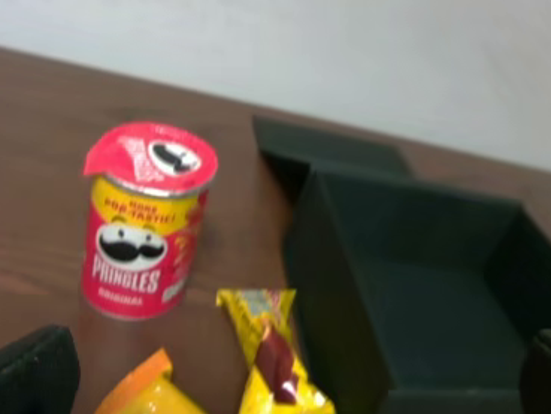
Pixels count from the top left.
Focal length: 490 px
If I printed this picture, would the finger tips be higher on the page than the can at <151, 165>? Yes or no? No.
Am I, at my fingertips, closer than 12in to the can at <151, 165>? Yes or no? Yes
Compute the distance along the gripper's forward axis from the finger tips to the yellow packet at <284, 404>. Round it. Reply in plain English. Ignoring sideways offset, the yellow packet at <284, 404> is ahead of the fingertips along the tool axis by 0.11m.
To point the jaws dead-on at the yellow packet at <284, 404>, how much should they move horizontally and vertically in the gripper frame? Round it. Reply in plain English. Aligning the claw with the yellow packet at <284, 404> in the tool frame takes 0.01m to the left and 0.15m down.
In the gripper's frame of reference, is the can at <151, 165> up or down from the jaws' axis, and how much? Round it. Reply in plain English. In the tool frame, the vertical correction needed to align with the can at <151, 165> is 0.04m down.
